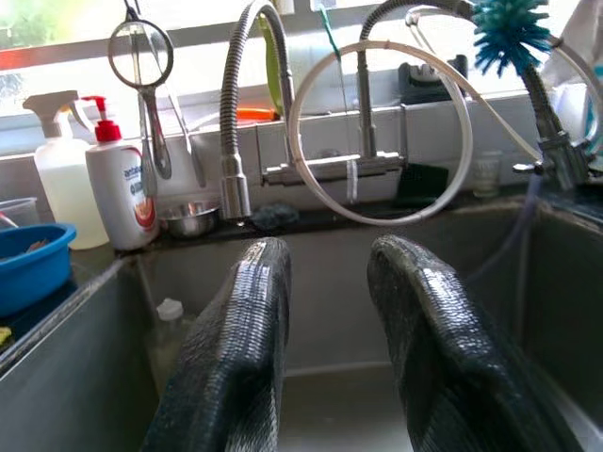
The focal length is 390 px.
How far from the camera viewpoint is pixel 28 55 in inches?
19.65

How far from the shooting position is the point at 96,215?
0.484 m

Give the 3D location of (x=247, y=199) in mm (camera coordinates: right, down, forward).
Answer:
(-48, -23, 305)

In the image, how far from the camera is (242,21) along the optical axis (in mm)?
336

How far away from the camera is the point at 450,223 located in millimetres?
490

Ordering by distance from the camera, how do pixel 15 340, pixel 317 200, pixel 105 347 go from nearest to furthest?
pixel 15 340
pixel 105 347
pixel 317 200

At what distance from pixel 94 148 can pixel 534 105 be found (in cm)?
47.6

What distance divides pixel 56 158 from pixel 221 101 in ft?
0.972

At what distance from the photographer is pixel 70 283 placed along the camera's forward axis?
1.302ft

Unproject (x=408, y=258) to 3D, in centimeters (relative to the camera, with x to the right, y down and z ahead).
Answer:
(2.1, 0.7, 7.8)

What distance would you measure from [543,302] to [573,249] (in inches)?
3.76

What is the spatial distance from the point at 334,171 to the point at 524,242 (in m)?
0.269

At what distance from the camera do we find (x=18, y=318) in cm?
33.0

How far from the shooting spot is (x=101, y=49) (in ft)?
1.608

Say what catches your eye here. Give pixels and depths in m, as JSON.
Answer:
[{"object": "small plastic bottle", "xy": [170, 324], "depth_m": 0.467}]

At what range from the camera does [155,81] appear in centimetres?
47.4

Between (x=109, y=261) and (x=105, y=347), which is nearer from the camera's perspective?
(x=105, y=347)

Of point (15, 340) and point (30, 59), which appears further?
point (30, 59)
